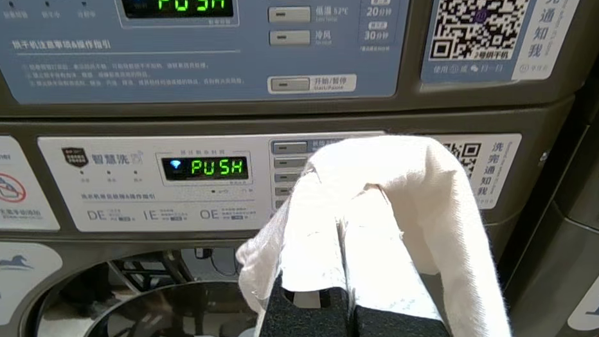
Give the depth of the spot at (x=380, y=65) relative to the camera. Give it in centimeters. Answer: 30.1 cm
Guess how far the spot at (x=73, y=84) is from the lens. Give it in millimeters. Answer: 302 mm
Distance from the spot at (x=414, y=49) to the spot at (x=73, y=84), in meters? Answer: 0.242 m
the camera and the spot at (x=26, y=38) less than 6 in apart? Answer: no
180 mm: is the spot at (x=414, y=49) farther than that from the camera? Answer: yes
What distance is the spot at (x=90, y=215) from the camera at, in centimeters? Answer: 38.2 cm
